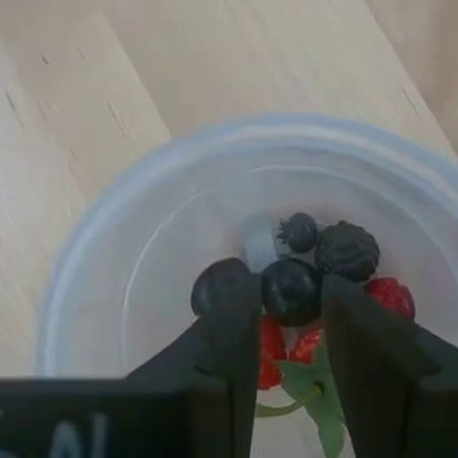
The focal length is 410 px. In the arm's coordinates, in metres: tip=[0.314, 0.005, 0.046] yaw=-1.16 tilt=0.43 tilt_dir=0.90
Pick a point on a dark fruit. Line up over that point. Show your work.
Dark fruit: pixel (349, 252)
Where the gripper would land: (316, 276)
Gap right in the image ≈ 0.012 m
Gap up in the image ≈ 0.011 m
Image right, in the arm's axes = (cos(yaw), sin(yaw)) = (cos(-1.16), sin(-1.16)) = (0.399, -0.917)
Image up, in the arm's axes = (-sin(yaw), cos(yaw)) = (0.917, 0.399)
Move = gap right · image right + gap up · image up = 0.012 · (0.399, -0.917) + 0.011 · (0.917, 0.399) = (0.015, -0.007) m
Goal = tip + move = (0.314, 0.005) + (0.015, -0.007) = (0.329, -0.002) m
Distance to move = √(0.015² + (-0.007)²) = 0.017 m
Lined up to begin with (within 0.02 m)? 0.017 < 0.02, so yes
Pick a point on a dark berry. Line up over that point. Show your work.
Dark berry: pixel (298, 235)
Where the gripper would land: (316, 276)
Gap right in the image ≈ -0.005 m
Gap up in the image ≈ 0.016 m
Image right, in the arm's axes = (cos(yaw), sin(yaw)) = (cos(-1.16), sin(-1.16)) = (0.399, -0.917)
Image up, in the arm's axes = (-sin(yaw), cos(yaw)) = (0.917, 0.399)
Move = gap right · image right + gap up · image up = -0.005 · (0.399, -0.917) + 0.016 · (0.917, 0.399) = (0.013, 0.011) m
Goal = tip + move = (0.314, 0.005) + (0.013, 0.011) = (0.327, 0.016) m
Distance to move = √(0.013² + 0.011²) = 0.017 m
Lined up to begin with (within 0.02 m)? 0.017 < 0.02, so yes
